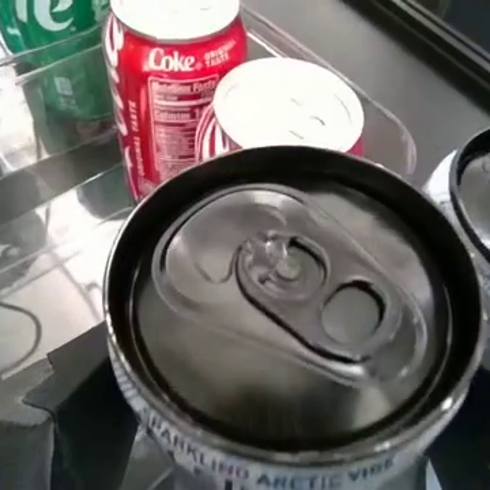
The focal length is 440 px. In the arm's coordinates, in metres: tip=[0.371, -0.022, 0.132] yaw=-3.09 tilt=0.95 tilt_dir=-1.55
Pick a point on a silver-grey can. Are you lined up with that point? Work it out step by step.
Silver-grey can: at (293, 306)
Where the gripper would land if lowered straight down: (270, 322)
Gap right in the picture ≈ -0.002 m
Gap up in the picture ≈ -0.016 m (as if seen from straight overhead; perspective puts the point's pixel above the landing spot)
Picture right, in the arm's axes = (cos(yaw), sin(yaw)) = (cos(-3.09), sin(-3.09)) = (-0.999, -0.052)
Picture up, in the arm's axes = (-sin(yaw), cos(yaw)) = (0.052, -0.999)
Move = gap right × picture right + gap up × picture up = -0.002 × (-0.999, -0.052) + (-0.016) × (0.052, -0.999) = (0.001, 0.016) m
New position = tip + move = (0.371, -0.022) + (0.001, 0.016) = (0.372, -0.006) m
Distance to move = √(0.001² + 0.016²) = 0.016 m
Lined up (within 0.02 m)? 0.016 < 0.02, so yes
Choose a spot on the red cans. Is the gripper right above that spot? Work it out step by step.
Red cans: at (174, 82)
Where the gripper would land if lowered straight down: (270, 322)
Gap right in the picture ≈ -0.033 m
Gap up in the picture ≈ 0.120 m
Picture right, in the arm's axes = (cos(yaw), sin(yaw)) = (cos(-3.09), sin(-3.09)) = (-0.999, -0.052)
Picture up, in the arm's axes = (-sin(yaw), cos(yaw)) = (0.052, -0.999)
Move = gap right × picture right + gap up × picture up = -0.033 × (-0.999, -0.052) + 0.120 × (0.052, -0.999) = (0.039, -0.118) m
New position = tip + move = (0.371, -0.022) + (0.039, -0.118) = (0.410, -0.140) m
Distance to move = √(0.039² + (-0.118)²) = 0.124 m
Lined up (within 0.02 m)? 0.124 ≥ 0.02, so no
